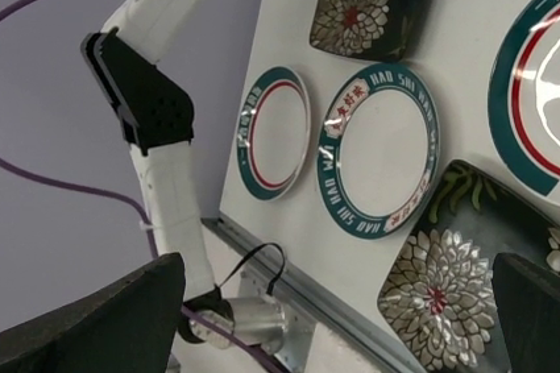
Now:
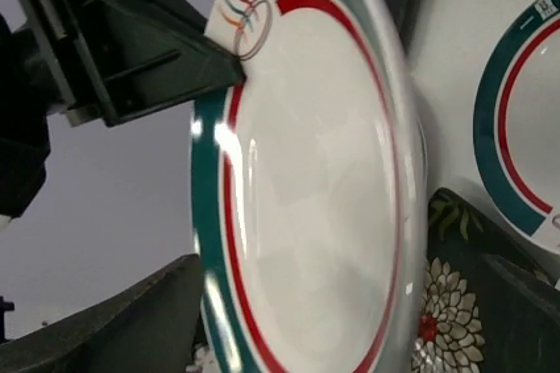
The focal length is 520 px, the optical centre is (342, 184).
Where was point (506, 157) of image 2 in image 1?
[520, 128]
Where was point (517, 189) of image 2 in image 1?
[530, 156]
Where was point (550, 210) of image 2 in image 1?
out of view
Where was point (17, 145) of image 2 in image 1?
moved
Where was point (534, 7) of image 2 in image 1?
out of view
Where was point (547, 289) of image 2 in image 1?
on the gripper
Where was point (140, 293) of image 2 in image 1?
on the gripper
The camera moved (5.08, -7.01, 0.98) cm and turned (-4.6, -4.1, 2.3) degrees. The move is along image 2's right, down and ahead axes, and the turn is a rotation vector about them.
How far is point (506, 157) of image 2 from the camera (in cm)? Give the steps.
Match in image 1: (520, 128)
Lens distortion: small
Corrected for the turn = (520, 128) rotated by (4.6, 4.1, -2.3) degrees = (562, 75)
Shift in y = 75 - 157 = -82 px
Pixels from centre = 75 - 184 = -109 px
Depth = (focal length * move down - pixels from centre * move ahead) / shift = (520 * (-7.01) - (-109) * 0.98) / (-82) = (-3645.2 - (-106.82)) / (-82) = -3538.38 / (-82) = 43.2 cm
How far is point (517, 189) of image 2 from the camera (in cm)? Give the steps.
Match in image 1: (530, 156)
Lens distortion: small
Corrected for the turn = (530, 156) rotated by (4.6, 4.1, -2.3) degrees = (573, 104)
Shift in y = 104 - 189 = -85 px
Pixels from centre = 104 - 184 = -80 px
Depth = (focal length * move down - pixels from centre * move ahead) / shift = (520 * (-7.01) - (-80) * 0.98) / (-85) = (-3645.2 - (-78.4)) / (-85) = -3566.8 / (-85) = 42.0 cm
